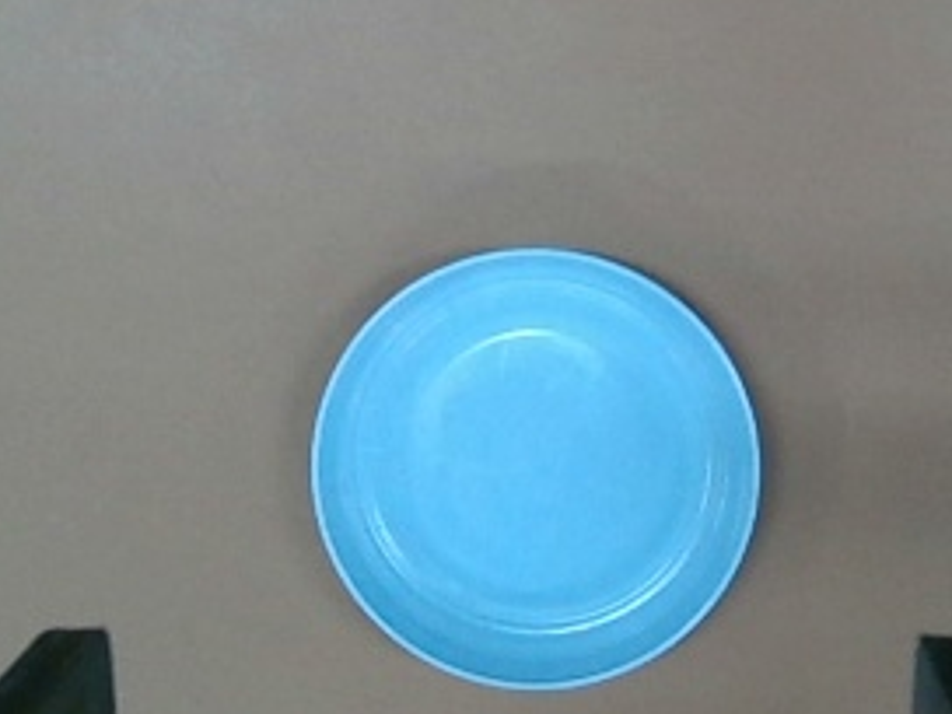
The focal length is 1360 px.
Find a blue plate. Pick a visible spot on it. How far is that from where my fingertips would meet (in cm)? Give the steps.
Where the fingertips would meet: pixel (513, 713), depth: about 16.4 cm
Blue plate: pixel (537, 439), depth: about 62.3 cm
Ahead = object depth - fingertip depth = 62.3 - 16.4 = 45.9 cm
Right of the fingertips: about -1.8 cm
Down from the fingertips: about 4.7 cm
Total distance = sqrt(ahead^2 + right^2 + down^2) = sqrt(45.9^2 + (-1.8)^2 + 4.7^2) = 46.2 cm
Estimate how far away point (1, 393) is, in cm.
62.9
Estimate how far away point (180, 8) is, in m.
0.619
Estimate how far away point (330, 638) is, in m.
0.633
